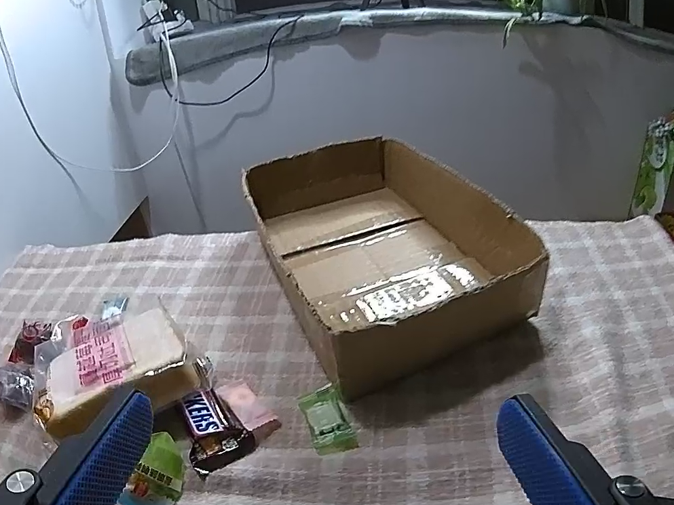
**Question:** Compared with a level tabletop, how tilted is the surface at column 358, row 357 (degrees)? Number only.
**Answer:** 87

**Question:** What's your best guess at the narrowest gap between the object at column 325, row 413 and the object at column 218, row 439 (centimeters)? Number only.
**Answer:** 3.4

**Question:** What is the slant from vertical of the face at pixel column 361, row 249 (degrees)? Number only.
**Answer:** 85

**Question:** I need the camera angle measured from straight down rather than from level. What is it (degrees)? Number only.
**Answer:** 56

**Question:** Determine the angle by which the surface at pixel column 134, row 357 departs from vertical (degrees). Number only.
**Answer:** 85

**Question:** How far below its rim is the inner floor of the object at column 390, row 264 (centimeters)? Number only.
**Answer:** 6.1

